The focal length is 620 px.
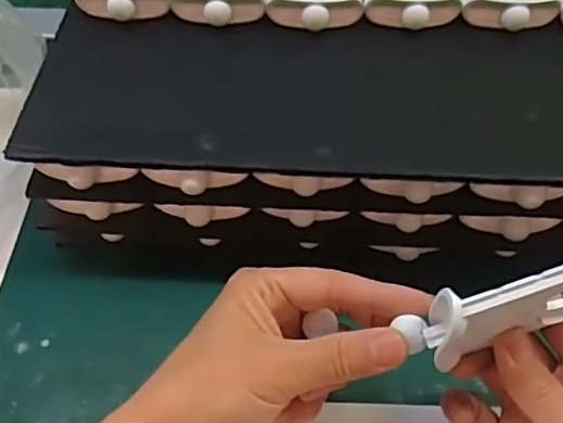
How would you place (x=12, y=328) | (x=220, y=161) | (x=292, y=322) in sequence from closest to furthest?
(x=292, y=322)
(x=220, y=161)
(x=12, y=328)

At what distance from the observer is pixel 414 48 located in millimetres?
387

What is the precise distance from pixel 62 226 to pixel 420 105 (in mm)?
236

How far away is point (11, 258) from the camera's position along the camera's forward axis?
39.0 cm

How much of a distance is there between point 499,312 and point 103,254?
0.25 metres

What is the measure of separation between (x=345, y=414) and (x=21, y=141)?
22.8 cm

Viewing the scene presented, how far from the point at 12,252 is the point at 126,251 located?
72 millimetres

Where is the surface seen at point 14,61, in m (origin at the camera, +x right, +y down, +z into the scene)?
(-0.184, -0.103, 0.435)

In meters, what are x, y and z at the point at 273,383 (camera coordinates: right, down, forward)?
(-0.003, 0.068, 0.242)

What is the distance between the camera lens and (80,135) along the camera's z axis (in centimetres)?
34.1

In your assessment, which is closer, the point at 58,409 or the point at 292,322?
the point at 292,322

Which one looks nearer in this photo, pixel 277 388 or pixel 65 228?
pixel 277 388

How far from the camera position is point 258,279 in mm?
270

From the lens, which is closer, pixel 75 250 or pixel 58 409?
pixel 58 409

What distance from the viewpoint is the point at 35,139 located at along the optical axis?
0.34 metres

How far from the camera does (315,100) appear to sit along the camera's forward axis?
1.212 feet

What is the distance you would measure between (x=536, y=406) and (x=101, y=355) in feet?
0.76

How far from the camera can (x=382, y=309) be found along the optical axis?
0.26m

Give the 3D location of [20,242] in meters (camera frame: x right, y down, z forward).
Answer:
(-0.168, 0.020, 0.398)

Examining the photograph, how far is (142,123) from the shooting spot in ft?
1.14

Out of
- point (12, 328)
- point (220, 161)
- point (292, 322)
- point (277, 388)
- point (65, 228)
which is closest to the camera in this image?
point (277, 388)

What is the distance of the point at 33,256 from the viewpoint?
393mm

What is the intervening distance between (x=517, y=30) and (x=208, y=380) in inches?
11.34
